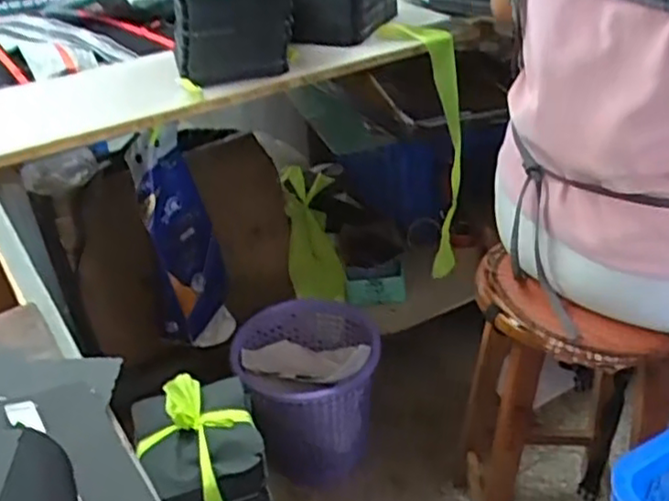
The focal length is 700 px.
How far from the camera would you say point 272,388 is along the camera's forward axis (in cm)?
127.1

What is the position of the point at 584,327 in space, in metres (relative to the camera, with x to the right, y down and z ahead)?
(0.298, 0.092, 0.834)

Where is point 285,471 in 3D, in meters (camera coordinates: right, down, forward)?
(-0.097, 0.444, 1.404)

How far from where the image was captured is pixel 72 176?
1.852 m

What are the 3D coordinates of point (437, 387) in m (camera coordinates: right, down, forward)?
(0.241, 0.319, 1.632)

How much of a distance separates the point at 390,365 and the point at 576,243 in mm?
836

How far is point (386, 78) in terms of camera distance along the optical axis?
1.767 m

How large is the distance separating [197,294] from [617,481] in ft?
3.423

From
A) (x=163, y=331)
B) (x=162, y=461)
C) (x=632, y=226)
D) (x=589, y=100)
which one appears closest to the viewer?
(x=589, y=100)

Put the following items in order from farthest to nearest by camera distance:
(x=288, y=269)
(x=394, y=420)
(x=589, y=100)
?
(x=288, y=269)
(x=394, y=420)
(x=589, y=100)

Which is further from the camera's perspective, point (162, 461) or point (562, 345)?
point (162, 461)

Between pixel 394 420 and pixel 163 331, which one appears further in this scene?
pixel 394 420

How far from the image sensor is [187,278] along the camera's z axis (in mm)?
1476

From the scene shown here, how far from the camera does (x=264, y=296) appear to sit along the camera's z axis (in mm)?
1764

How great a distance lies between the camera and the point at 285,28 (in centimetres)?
130.8

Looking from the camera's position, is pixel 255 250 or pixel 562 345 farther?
pixel 255 250

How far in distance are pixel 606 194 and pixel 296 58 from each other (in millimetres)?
818

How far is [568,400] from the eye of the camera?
4.962ft

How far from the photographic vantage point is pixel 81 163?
6.148ft

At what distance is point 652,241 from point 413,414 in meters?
0.990

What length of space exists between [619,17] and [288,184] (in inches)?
62.57

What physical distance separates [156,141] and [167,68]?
30.4 cm

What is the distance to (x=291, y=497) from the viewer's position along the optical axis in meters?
1.388
